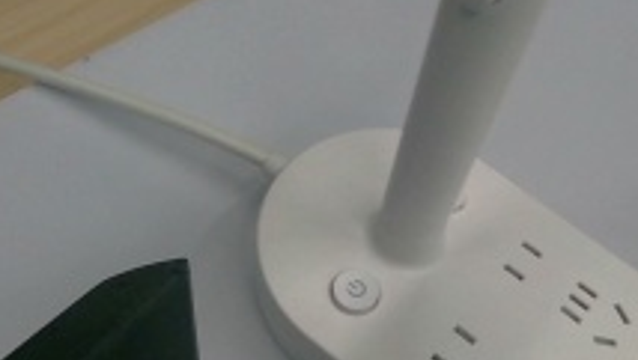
the surface at 418,284 or the surface at 138,31 farther away = surface at 138,31
the surface at 126,236 farther than the surface at 451,325 by (m) = 0.05
the surface at 257,19 vs the surface at 293,224 nearer camera = surface at 293,224
the surface at 621,304 range from camera (m) = 0.21
distance between the surface at 126,236 and the surface at 138,31 (m) = 0.13
est. distance the surface at 418,284 to the surface at 621,304 (m) = 0.07
